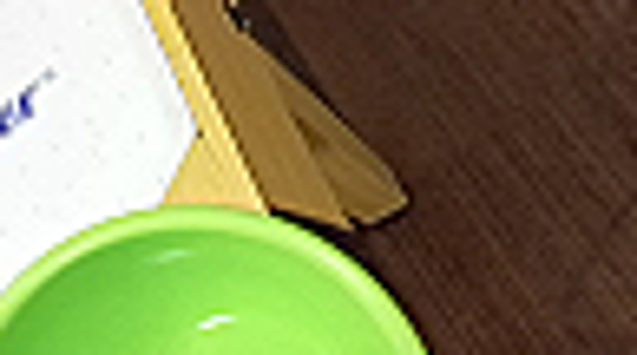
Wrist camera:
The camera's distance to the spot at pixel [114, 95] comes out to 315mm.
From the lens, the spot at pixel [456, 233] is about 997mm away.
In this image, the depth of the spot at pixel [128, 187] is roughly 302mm.
